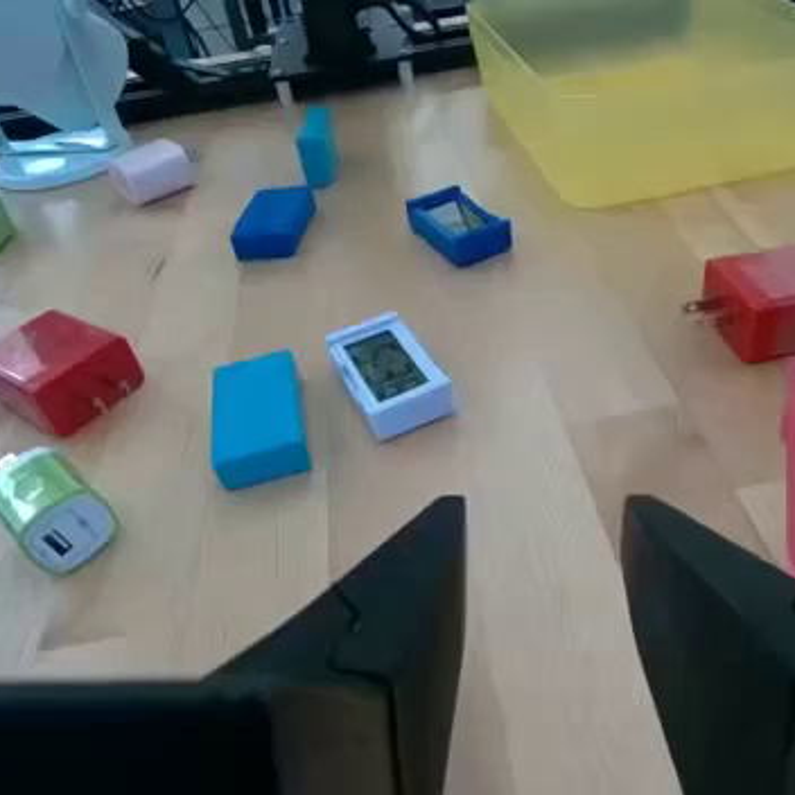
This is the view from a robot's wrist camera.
0.028 m wide hole, the red plug block at (59, 369) pass or not No
Please compute the straight-line distance between the digital display at (380, 357) and the red plug block at (59, 369). No need to be exact. Reply in plain English. Around 0.13 m.
Depth of the red plug block at (59, 369) from the viewer? No need to be exact. Reply in plain English. 0.31 m.
Tell me how far into the scene the digital display at (380, 357) sits, measured from the camera. No need to be exact. Reply in plain English. That's 0.31 m.
